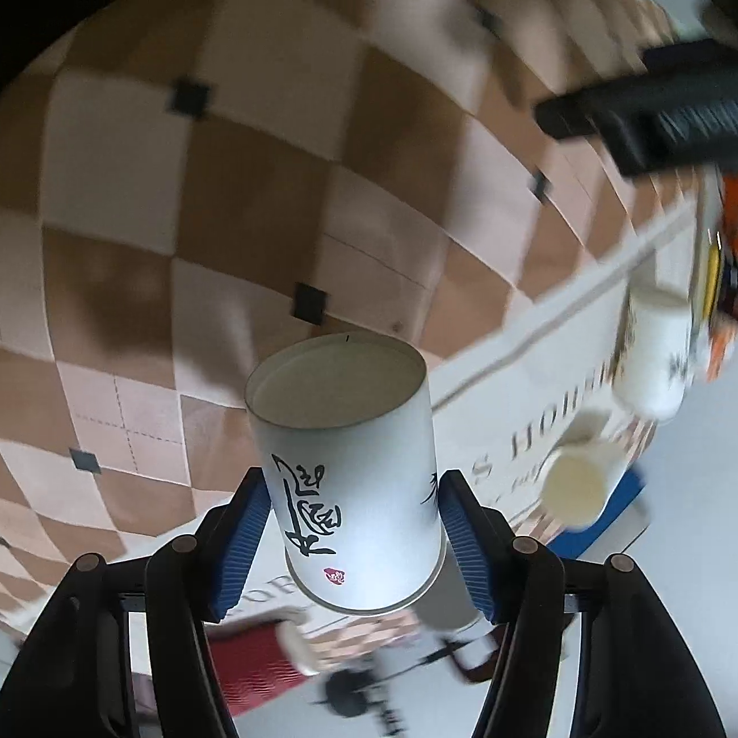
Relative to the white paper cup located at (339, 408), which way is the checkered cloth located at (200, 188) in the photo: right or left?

Left

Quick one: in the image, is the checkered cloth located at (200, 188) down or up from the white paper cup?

Up

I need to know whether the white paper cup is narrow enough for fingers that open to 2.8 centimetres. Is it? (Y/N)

N

